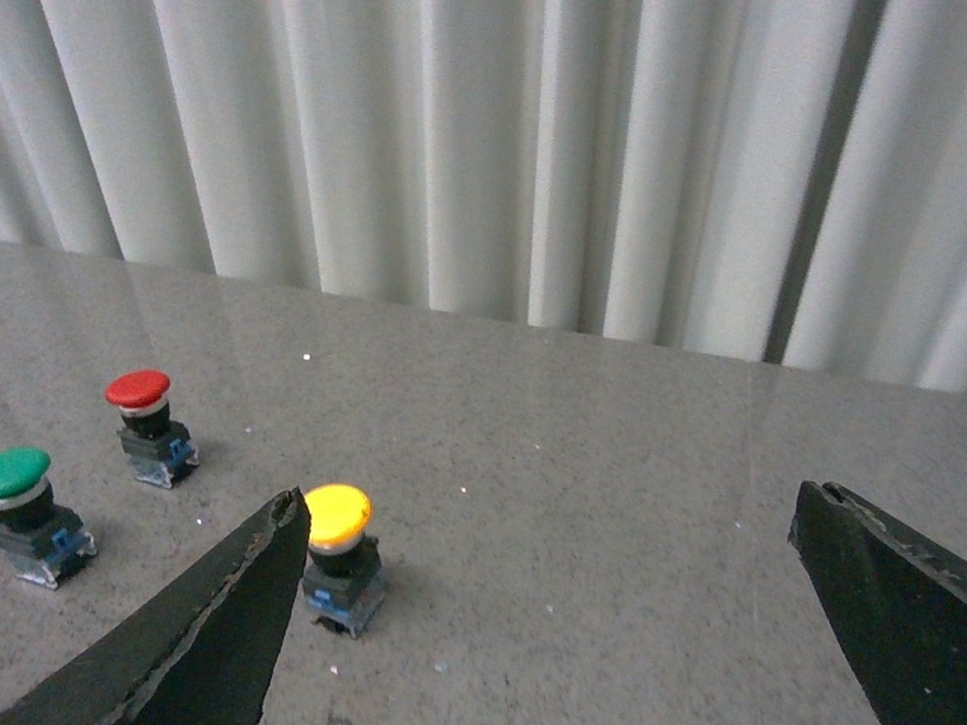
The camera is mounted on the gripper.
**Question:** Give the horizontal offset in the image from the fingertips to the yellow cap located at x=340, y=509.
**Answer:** For the yellow cap located at x=340, y=509: 79 millimeters to the left.

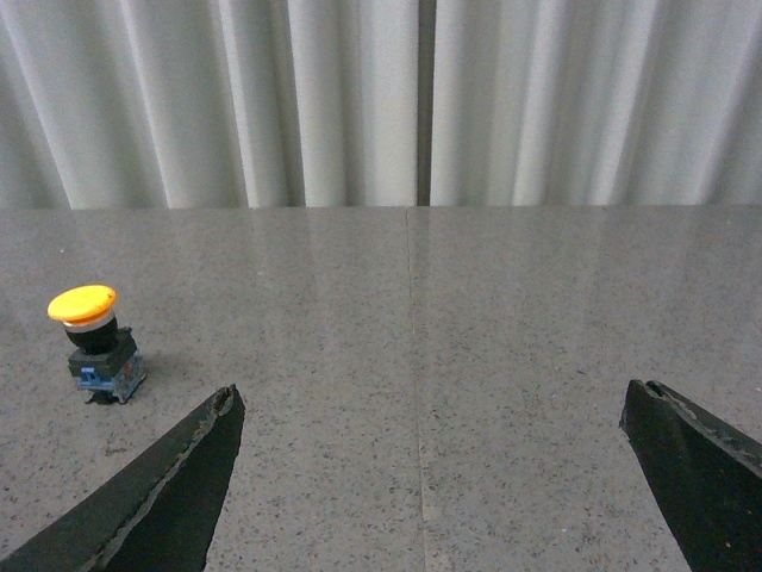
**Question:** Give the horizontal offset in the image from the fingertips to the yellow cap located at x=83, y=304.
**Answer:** For the yellow cap located at x=83, y=304: 194 millimeters to the left.

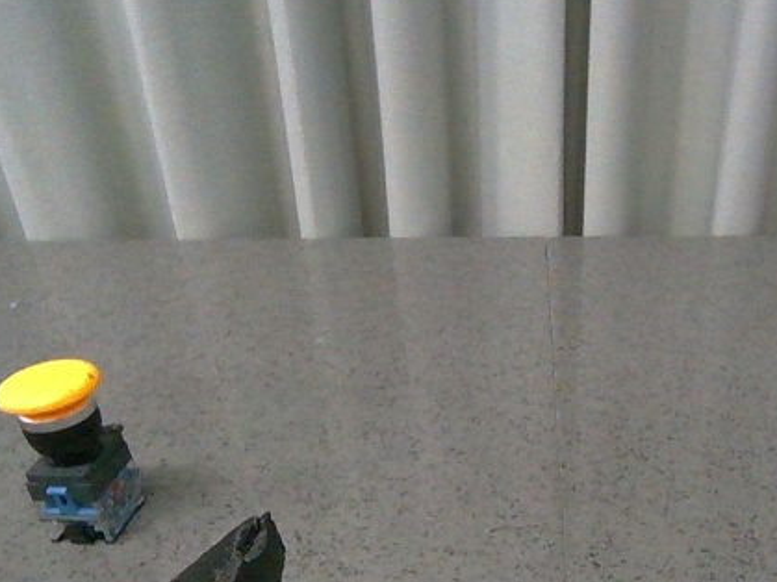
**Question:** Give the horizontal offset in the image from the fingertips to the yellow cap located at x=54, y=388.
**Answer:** For the yellow cap located at x=54, y=388: 188 millimeters to the left.

